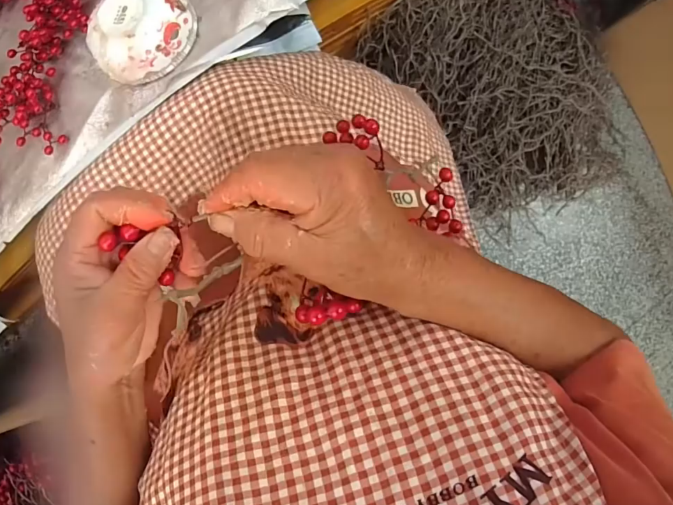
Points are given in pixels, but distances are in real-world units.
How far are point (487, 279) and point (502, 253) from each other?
695 millimetres

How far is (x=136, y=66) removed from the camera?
347 millimetres

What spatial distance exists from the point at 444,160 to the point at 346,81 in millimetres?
168

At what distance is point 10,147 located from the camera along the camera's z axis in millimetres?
377

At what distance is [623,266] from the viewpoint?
90.9 centimetres

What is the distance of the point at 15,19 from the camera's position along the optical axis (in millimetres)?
367

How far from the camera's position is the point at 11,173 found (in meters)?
0.38

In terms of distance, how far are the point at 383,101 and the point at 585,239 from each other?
669 mm

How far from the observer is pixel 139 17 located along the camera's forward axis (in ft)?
1.05

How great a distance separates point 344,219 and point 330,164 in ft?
0.09

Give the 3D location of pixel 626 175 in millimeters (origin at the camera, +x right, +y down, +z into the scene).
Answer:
(750, -211, 896)

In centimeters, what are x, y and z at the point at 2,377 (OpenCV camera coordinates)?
(-97.3, 35.8, 94.8)

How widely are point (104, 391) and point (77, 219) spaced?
0.11 meters

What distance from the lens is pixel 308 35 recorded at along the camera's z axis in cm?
55.1

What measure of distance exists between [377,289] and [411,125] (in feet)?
1.26

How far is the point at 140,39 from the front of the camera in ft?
1.08

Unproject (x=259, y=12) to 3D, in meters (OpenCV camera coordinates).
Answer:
(-0.060, -0.236, 0.369)

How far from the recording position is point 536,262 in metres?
0.90
